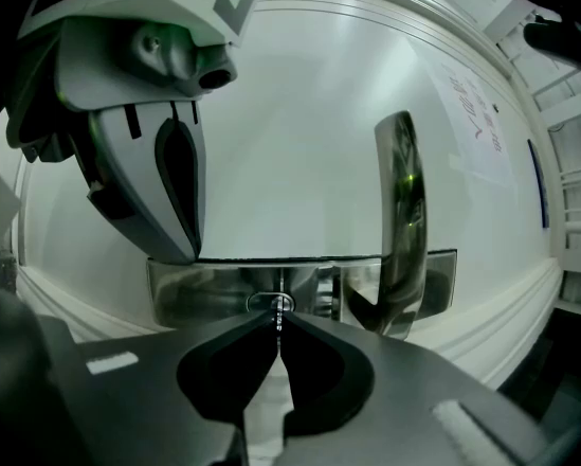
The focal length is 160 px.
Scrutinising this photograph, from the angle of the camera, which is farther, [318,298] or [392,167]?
[318,298]

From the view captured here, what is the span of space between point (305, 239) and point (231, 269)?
0.216 feet

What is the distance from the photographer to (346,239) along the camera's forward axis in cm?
13.5

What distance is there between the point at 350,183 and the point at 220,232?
0.407ft

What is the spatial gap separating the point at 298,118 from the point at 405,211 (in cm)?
13.1

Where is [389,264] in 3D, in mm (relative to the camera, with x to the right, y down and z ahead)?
(53, 17, 77)

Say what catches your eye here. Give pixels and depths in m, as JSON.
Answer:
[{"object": "door lock", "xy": [269, 303], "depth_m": 0.119}]

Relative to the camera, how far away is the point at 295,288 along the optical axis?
120mm

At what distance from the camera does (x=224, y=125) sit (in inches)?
5.30

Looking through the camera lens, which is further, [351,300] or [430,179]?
[430,179]

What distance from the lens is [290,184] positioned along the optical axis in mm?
135

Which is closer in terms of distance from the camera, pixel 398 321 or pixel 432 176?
pixel 398 321

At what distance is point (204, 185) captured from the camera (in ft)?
0.36

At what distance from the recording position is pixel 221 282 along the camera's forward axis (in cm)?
12.1

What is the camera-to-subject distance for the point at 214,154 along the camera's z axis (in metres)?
0.13

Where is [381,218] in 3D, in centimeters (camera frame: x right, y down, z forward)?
(8.4, -1.3, 13.6)

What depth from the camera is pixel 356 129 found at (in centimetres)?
13.7

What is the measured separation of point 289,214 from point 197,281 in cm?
9.9
